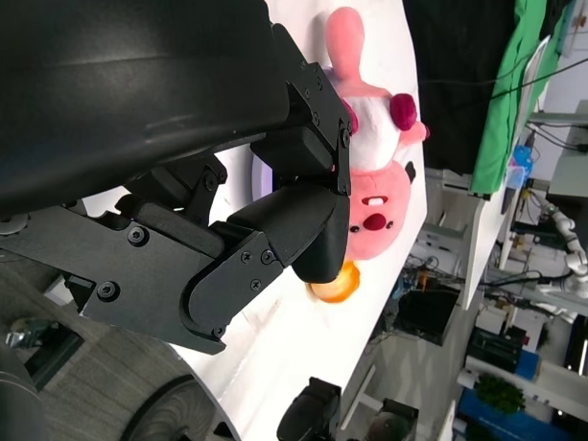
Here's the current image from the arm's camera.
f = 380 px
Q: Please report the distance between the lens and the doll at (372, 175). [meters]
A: 0.370 meters from the camera.
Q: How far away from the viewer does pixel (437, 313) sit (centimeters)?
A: I'd say 270.4 centimeters.
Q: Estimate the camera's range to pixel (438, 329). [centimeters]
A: 264.3 centimeters.
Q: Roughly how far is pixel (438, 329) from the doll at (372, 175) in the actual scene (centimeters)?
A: Roughly 258.9 centimeters.
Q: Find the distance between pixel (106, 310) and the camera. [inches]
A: It's about 3.1 inches away.
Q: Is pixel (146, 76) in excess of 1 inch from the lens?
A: Yes
